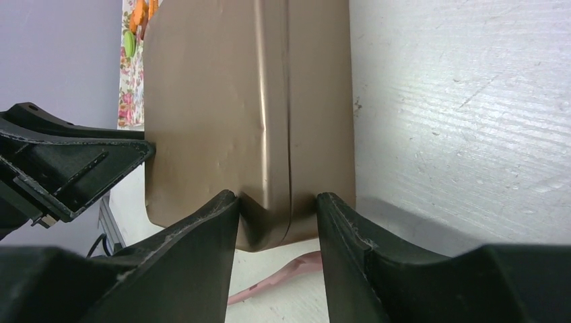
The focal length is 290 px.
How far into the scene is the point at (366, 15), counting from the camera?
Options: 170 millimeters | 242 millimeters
170 millimeters
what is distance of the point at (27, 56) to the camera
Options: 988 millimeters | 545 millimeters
545 millimeters
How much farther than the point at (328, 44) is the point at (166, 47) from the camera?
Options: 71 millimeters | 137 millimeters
71 millimeters
